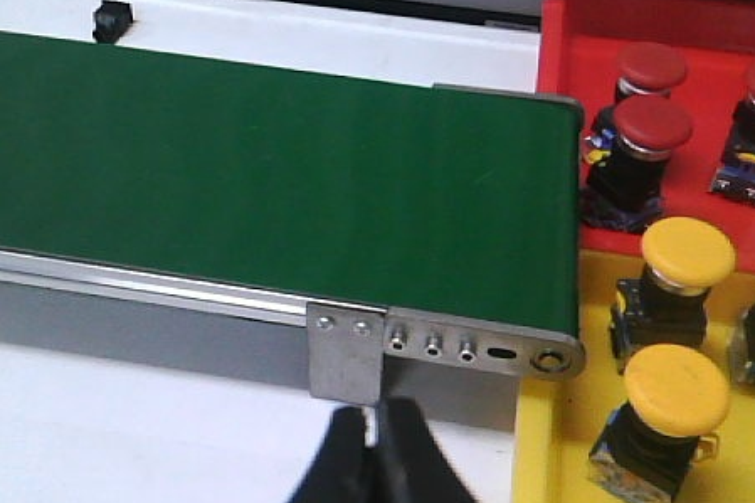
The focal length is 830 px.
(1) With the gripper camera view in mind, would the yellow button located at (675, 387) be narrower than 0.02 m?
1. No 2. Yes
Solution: 1
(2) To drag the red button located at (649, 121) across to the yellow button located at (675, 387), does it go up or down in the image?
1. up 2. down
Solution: 2
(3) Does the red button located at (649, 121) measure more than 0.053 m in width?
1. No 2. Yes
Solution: 1
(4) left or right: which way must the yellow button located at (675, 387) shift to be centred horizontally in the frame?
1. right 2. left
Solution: 2
